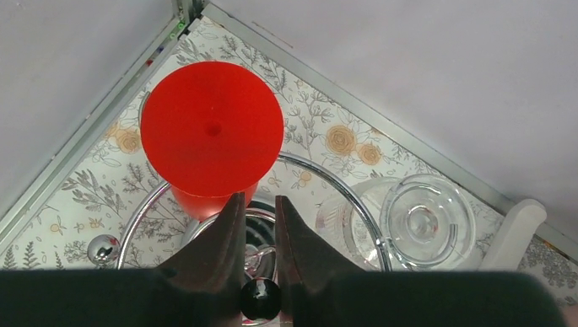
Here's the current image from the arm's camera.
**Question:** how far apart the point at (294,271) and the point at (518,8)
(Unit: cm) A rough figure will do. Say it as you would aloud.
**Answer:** Twenty-eight centimetres

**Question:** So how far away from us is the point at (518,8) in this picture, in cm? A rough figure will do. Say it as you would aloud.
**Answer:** Twenty-six centimetres

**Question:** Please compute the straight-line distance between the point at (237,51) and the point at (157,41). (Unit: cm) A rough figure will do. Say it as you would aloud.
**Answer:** Eleven centimetres

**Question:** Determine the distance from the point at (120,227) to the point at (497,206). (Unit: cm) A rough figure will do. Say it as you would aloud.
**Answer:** Forty-seven centimetres

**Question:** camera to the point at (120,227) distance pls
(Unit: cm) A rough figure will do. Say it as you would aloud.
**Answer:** Thirty-nine centimetres

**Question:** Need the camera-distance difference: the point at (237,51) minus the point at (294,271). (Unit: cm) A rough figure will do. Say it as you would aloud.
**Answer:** Thirty-eight centimetres

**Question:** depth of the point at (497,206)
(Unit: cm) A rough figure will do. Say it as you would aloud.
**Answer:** Forty-eight centimetres

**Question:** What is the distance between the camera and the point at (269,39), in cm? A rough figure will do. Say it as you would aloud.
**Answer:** Forty-seven centimetres

